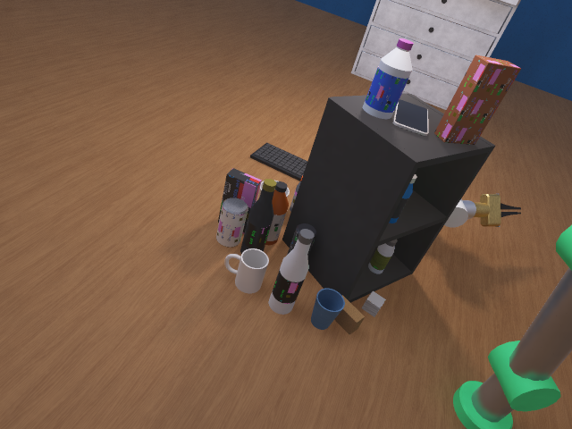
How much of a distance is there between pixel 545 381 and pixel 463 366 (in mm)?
248

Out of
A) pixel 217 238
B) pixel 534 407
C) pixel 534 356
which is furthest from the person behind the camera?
pixel 217 238

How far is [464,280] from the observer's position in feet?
3.918

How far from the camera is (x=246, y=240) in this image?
101.4 centimetres

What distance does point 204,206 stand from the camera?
1.164 metres

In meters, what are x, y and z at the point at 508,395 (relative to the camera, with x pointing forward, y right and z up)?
(0.730, 0.410, -0.333)

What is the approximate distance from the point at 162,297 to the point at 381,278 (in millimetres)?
573

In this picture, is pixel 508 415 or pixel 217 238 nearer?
pixel 508 415

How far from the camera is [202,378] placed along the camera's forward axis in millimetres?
766

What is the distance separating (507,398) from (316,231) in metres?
0.519

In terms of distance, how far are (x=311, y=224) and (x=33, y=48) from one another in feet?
4.942

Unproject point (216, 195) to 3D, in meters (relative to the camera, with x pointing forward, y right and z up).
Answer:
(1.217, -0.212, 0.059)

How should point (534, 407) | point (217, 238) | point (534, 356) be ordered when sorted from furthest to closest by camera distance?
point (217, 238)
point (534, 407)
point (534, 356)

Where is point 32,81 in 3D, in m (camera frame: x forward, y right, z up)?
(1.470, -0.938, 0.491)

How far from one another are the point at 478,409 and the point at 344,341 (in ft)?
0.979

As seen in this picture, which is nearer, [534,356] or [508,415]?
[534,356]

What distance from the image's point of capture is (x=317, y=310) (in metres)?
0.890

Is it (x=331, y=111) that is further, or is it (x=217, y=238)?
(x=217, y=238)

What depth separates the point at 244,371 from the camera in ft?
2.620

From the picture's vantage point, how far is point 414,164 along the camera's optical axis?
73.2 centimetres

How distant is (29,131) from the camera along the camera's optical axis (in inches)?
48.49

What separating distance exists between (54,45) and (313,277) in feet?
5.246

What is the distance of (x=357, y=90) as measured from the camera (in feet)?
7.516
